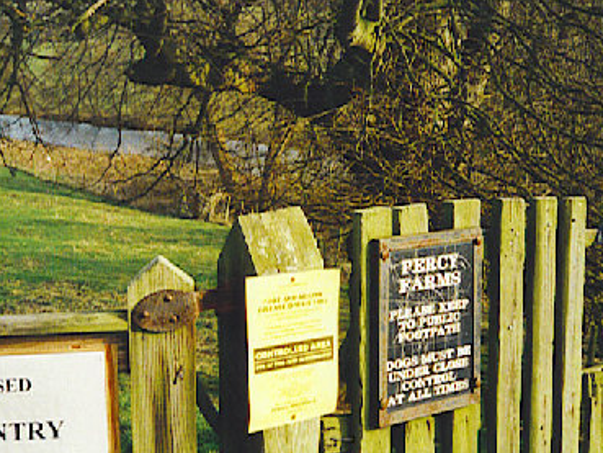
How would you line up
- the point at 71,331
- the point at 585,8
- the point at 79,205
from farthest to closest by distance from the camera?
the point at 79,205
the point at 585,8
the point at 71,331

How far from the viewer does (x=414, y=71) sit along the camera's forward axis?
7321mm

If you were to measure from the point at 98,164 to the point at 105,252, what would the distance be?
1.66m

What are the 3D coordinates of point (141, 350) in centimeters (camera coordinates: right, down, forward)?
(-48, 37, 314)

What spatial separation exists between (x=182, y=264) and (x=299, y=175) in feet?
16.5

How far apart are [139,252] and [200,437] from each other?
5.02 metres

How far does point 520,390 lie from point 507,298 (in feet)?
1.22

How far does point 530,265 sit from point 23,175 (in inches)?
490

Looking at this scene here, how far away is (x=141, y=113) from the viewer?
1211 cm

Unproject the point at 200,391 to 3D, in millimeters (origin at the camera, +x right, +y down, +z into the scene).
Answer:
(-315, 514, 3263)

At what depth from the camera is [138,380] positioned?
10.3ft

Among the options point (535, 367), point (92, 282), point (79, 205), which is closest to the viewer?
point (535, 367)

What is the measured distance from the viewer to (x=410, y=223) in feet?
11.7

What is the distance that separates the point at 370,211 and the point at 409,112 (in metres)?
4.03

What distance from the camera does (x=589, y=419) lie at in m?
4.16

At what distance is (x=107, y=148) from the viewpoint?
14.6 metres

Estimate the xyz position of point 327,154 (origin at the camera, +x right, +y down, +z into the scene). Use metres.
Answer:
(0.19, -0.52, 7.71)

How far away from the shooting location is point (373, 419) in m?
3.47

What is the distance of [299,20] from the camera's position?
7.47 metres

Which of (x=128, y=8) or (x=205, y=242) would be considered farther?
(x=205, y=242)

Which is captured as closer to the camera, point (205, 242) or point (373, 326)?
point (373, 326)

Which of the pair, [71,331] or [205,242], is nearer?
[71,331]

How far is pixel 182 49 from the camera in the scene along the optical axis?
7.25 meters
